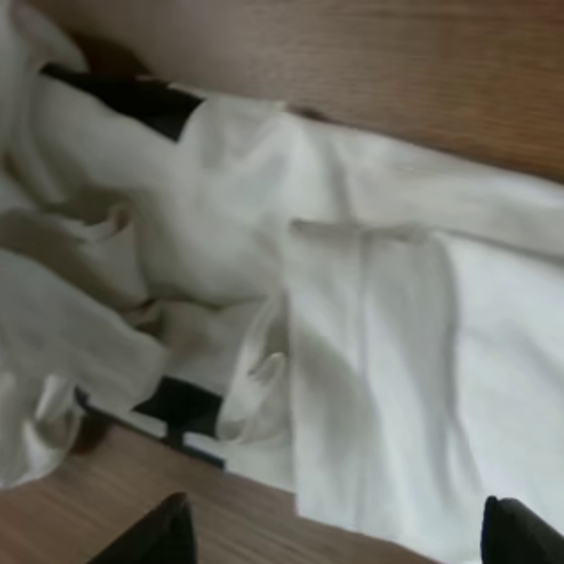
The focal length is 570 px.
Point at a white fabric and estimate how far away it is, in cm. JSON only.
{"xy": [545, 349], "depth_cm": 18.0}
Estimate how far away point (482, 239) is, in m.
0.195
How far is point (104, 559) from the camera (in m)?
0.069
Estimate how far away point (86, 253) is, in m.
0.218
